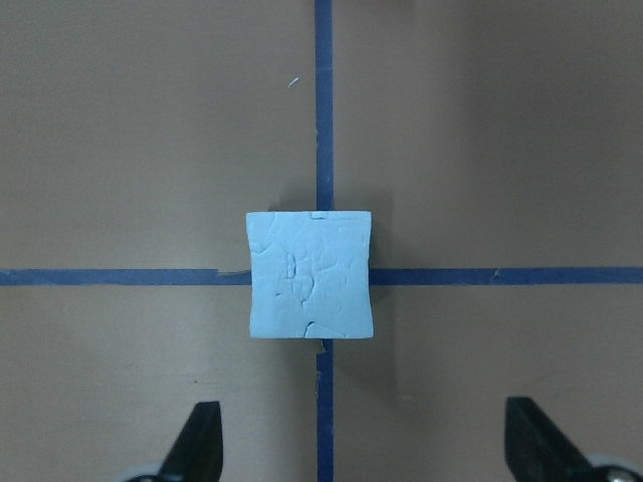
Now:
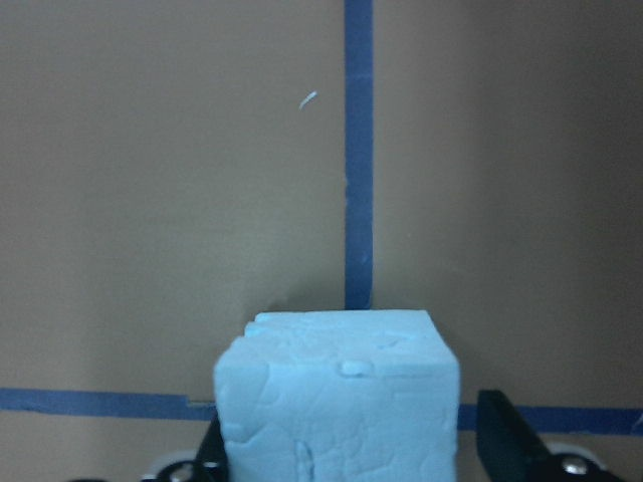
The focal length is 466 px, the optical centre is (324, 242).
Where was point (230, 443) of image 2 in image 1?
[253, 253]
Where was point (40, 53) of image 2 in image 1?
[124, 52]
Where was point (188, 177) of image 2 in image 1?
[219, 130]
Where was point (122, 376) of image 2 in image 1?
[175, 258]
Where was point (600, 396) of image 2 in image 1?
[470, 261]
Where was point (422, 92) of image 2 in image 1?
[362, 78]
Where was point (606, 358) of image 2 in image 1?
[473, 238]
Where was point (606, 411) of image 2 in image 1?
[474, 270]
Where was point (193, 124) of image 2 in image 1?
[222, 97]
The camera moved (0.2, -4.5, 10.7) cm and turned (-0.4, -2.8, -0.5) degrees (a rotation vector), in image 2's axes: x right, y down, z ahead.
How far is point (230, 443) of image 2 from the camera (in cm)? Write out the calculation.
In image 1: (253, 253)
Lens distortion: small
Without the rotation = (253, 253) rotated by (0.4, 2.8, 0.5) degrees = (276, 249)
Parallax in y = 249 - 443 = -194 px
Pixels from centre = 249 - 242 = 7 px
Depth = (focal length × move down - pixels from centre × move ahead) / parallax = (466 × (-4.5) - 7 × 10.7) / (-194) = (-2097 - 74.9) / (-194) = -2171.9 / (-194) = 11.2 cm
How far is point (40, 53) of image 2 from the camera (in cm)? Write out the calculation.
In image 1: (124, 52)
Lens distortion: small
Without the rotation = (124, 52) rotated by (0.4, 2.8, 0.5) degrees = (152, 50)
Parallax in x = 152 - 40 = 112 px
Pixels from centre = 152 - 324 = -172 px
Depth = (focal length × move right - pixels from centre × move ahead) / parallax = (466 × 0.2 - (-172) × 10.7) / 112 = (93.2 - (-1840.4)) / 112 = 1933.6 / 112 = 17.3 cm
